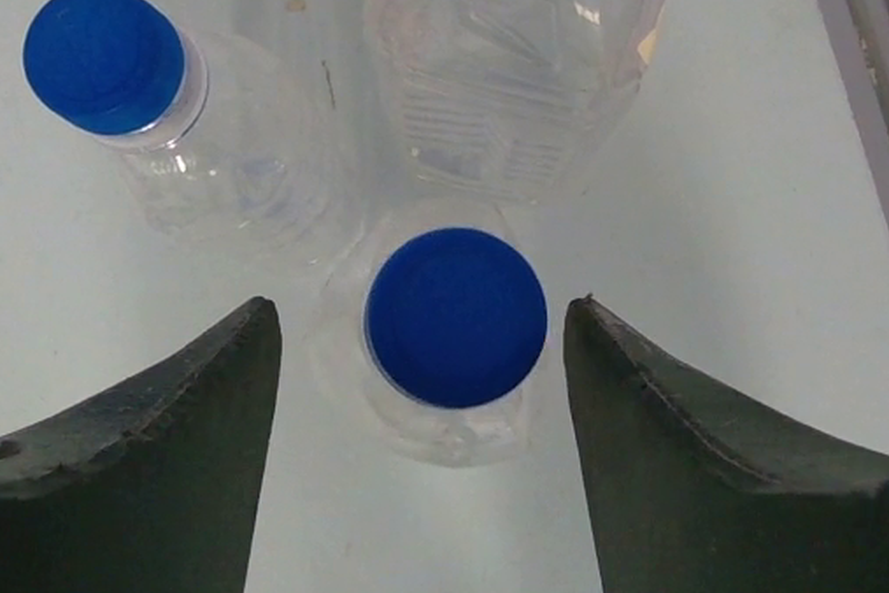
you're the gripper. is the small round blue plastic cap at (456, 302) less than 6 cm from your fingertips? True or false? True
